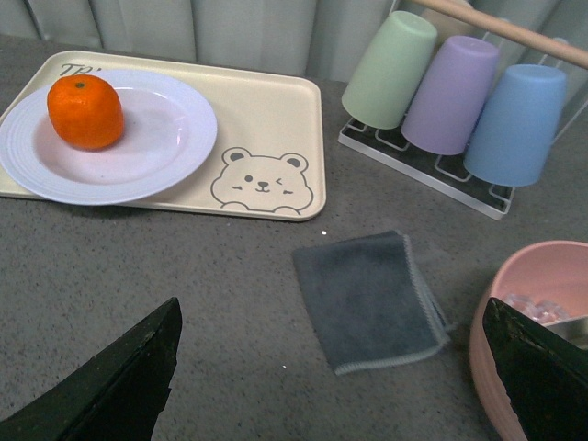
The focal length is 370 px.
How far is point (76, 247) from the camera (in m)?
0.34
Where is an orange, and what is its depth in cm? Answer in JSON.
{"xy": [84, 107], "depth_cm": 37.1}
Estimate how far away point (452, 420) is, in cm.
29.5
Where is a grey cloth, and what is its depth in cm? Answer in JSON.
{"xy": [374, 311], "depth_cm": 33.6}
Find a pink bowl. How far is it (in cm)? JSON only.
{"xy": [548, 270], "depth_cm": 31.7}
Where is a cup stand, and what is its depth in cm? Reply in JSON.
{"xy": [444, 174], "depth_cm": 46.4}
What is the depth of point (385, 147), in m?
0.48
